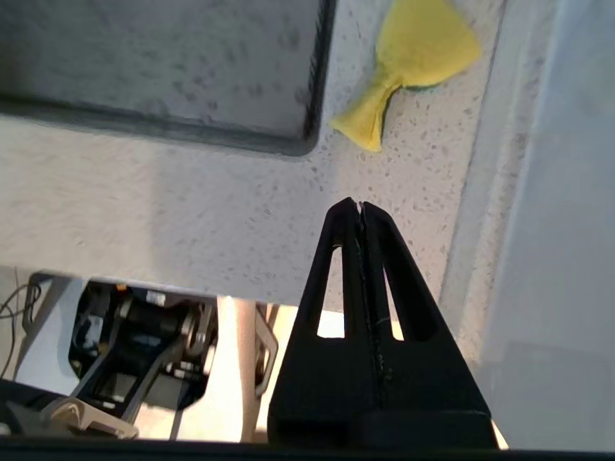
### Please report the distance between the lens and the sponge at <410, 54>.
About 9.8 in

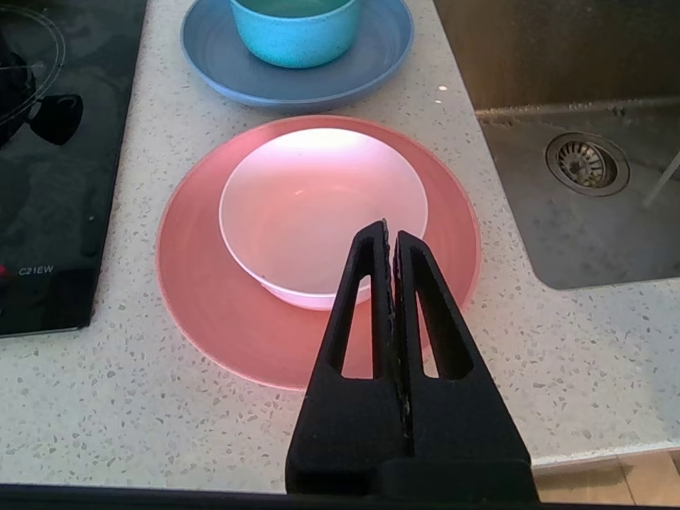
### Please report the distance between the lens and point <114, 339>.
About 10.2 in

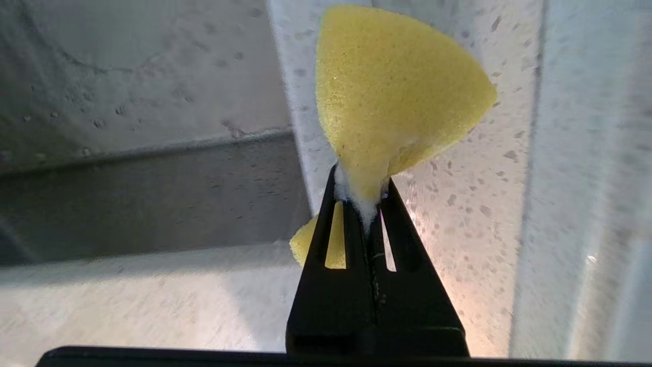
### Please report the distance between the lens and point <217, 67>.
About 12.6 in

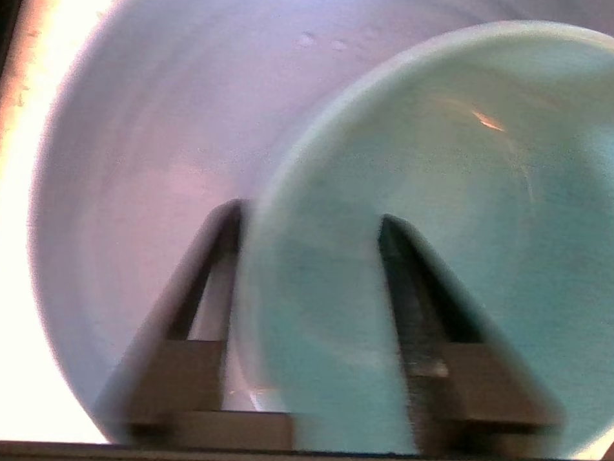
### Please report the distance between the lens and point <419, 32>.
About 5.1 in

